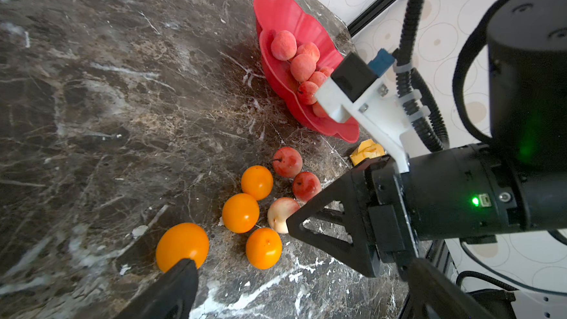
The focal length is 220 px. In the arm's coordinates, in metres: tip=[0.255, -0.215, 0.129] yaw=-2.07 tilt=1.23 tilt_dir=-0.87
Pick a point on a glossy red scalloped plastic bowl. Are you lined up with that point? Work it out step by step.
Glossy red scalloped plastic bowl: at (279, 15)
Where the gripper would land if it went straight down: (189, 286)
Offset right in the picture ≈ 0.025 m
Offset up in the picture ≈ 0.360 m
Picture right, in the arm's axes = (cos(yaw), sin(yaw)) = (cos(-2.07), sin(-2.07)) = (-0.479, -0.878)
Picture up, in the arm's axes = (-sin(yaw), cos(yaw)) = (0.878, -0.479)
Move = offset right · picture right + offset up · picture up = 0.025 · (-0.479, -0.878) + 0.360 · (0.878, -0.479) = (0.304, -0.194) m
New position = tip + move = (0.255, -0.215) + (0.304, -0.194) = (0.559, -0.409) m
Distance to move = √(0.304² + (-0.194)²) = 0.361 m
Lined up (within 0.02 m)? 0.361 ≥ 0.02, so no
